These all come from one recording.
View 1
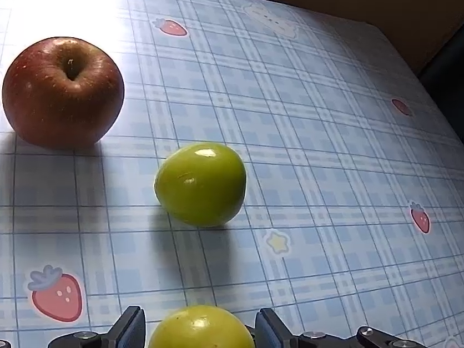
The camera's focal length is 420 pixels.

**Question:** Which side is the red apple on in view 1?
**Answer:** left

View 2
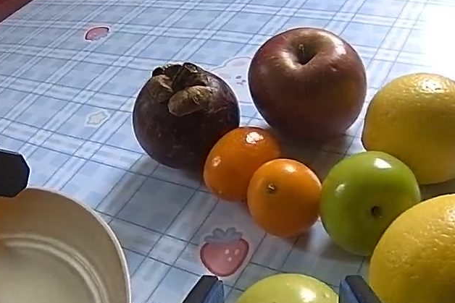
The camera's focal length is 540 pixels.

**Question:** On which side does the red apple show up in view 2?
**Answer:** right

